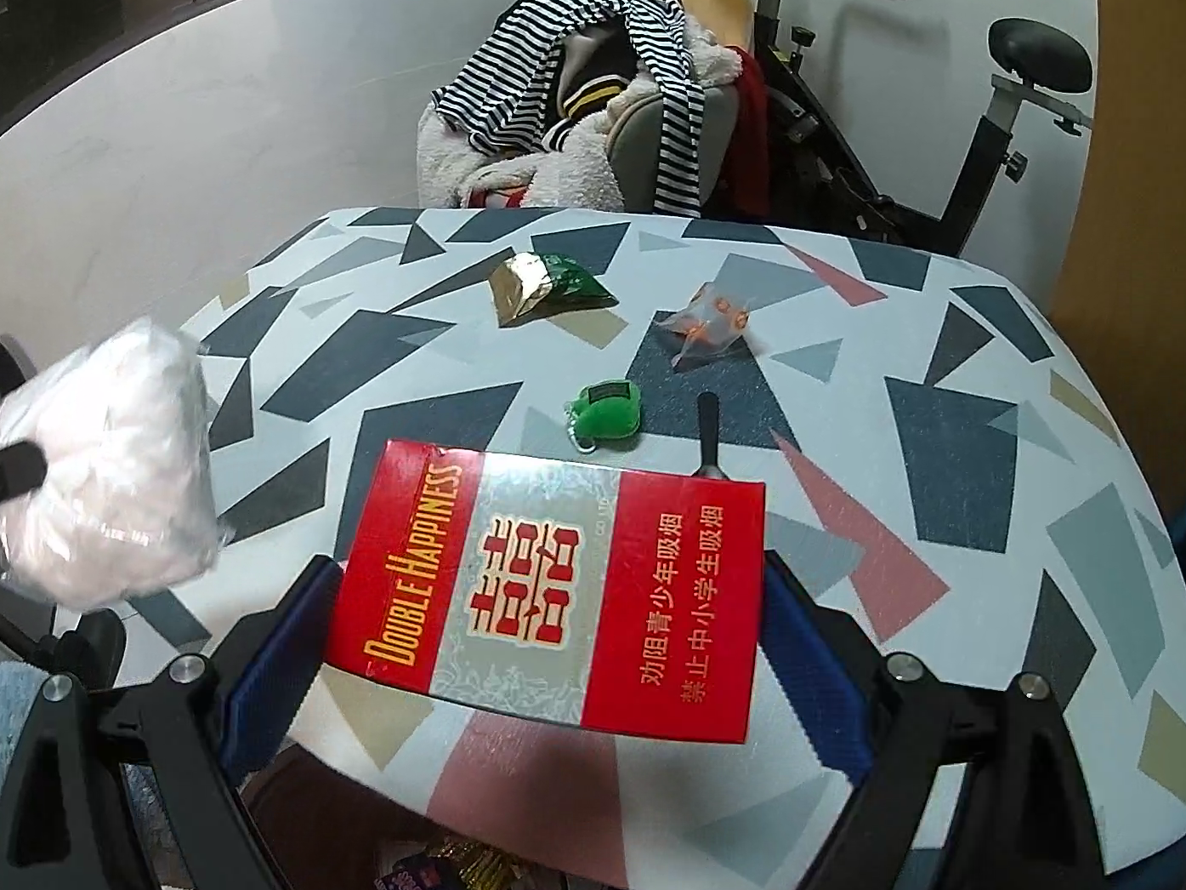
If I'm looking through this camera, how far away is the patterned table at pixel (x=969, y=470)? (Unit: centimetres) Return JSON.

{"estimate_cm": 23.8}

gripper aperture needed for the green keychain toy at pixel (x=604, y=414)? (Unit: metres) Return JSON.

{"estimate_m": 0.043}

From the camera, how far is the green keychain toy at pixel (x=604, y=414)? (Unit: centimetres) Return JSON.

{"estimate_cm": 29.1}

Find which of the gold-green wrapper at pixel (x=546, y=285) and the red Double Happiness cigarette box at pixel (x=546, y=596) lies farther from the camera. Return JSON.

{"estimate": "gold-green wrapper"}

